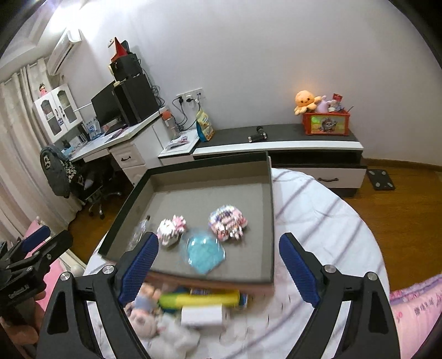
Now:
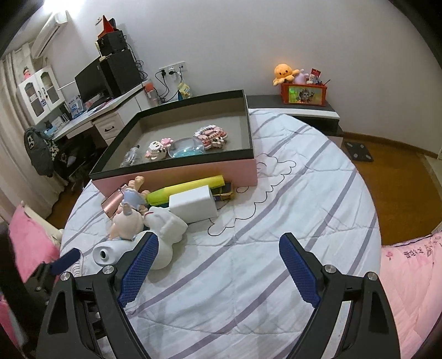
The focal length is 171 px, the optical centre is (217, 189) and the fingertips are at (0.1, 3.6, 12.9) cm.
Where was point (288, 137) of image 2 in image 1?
[316, 223]
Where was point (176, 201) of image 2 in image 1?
[189, 317]
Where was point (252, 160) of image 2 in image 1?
[271, 285]
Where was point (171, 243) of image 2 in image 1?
[184, 351]
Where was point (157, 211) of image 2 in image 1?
[170, 326]
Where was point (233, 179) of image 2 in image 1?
[249, 292]
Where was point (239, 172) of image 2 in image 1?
[255, 290]
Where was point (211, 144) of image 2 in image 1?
[228, 235]
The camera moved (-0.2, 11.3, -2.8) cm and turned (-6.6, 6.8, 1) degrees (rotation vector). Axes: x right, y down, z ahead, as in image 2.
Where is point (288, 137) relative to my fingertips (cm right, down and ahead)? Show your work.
Same point in image 1: (316, 223)
Lens distortion: too large to triangulate
Depth: about 27.1 cm
Right of the camera: about 12.4 cm
Down from the camera: about -9.1 cm
Offset = (right, down, depth) - fingertips = (12.4, -9.1, 27.1) - (0.1, 3.6, 12.9) = (12.3, -12.7, 14.2) cm
Is that point where the fingertips would close? no
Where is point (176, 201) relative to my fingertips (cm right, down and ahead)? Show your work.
Same point in image 1: (189, 317)
Lens distortion: too large to triangulate
Depth: about 18.8 cm
Right of the camera = (x - centre x) * depth / focal length = (176 - 217) * 18.8 / 171 = -4.5 cm
Down from the camera = (y - centre y) * depth / focal length = (201 - 189) * 18.8 / 171 = 1.3 cm
Offset = (right, down, depth) - fingertips = (-4.5, 1.3, 18.8) - (0.1, 3.6, 12.9) = (-4.6, -2.3, 5.9) cm
Is that point where the fingertips would close? no
